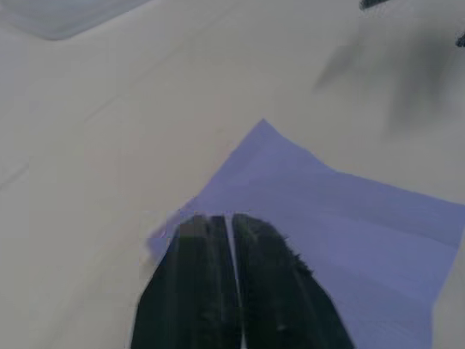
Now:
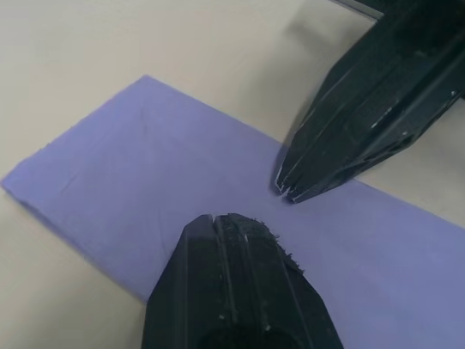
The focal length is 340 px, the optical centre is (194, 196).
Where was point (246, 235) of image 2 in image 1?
on the gripper
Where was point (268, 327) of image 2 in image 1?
on the gripper
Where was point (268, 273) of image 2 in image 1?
on the gripper
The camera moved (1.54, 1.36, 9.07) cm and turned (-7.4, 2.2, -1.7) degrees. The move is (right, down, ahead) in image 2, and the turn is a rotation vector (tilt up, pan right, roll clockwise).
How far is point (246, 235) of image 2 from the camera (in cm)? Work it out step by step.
Same point in image 1: it moves with the camera, so can't triangulate
Estimated depth ≈ 7.5 cm
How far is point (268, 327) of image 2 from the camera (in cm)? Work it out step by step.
Same point in image 1: it moves with the camera, so can't triangulate
Estimated depth ≈ 5.5 cm
